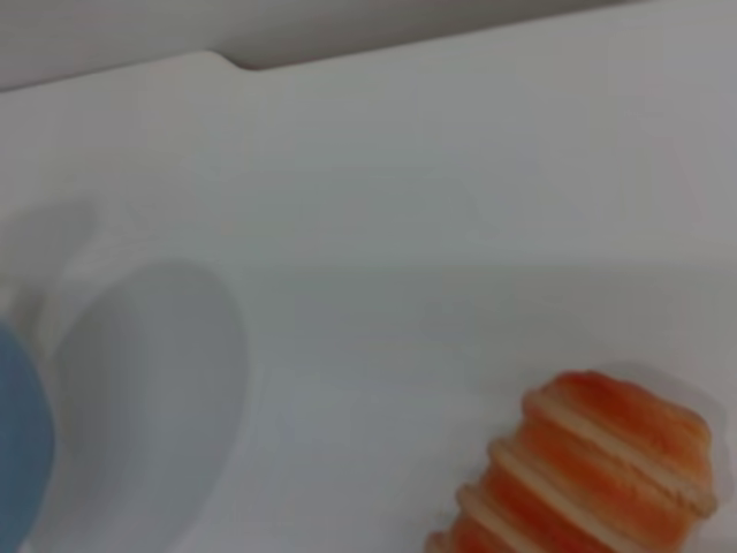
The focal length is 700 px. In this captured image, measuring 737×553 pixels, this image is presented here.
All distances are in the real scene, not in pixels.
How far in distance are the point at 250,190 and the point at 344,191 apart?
0.195ft

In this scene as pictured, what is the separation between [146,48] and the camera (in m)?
0.431

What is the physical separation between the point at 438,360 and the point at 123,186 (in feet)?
0.792

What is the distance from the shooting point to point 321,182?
329 millimetres

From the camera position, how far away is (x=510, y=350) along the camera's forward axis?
0.247 meters

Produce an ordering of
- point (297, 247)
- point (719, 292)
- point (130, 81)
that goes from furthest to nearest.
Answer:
1. point (130, 81)
2. point (297, 247)
3. point (719, 292)

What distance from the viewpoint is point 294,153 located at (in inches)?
13.64

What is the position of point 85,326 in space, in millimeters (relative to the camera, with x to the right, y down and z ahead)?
(-154, 26, 374)

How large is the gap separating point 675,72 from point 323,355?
0.567ft

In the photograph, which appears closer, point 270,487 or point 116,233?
point 270,487

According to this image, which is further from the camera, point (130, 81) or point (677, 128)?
point (130, 81)

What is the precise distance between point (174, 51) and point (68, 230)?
0.126m

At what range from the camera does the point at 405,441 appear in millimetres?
253

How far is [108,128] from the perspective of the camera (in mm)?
442

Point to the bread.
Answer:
[587, 467]

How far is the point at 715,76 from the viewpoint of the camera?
251 mm

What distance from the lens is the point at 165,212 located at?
0.380 m

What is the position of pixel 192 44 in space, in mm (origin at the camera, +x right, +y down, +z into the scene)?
(-109, -138, 416)
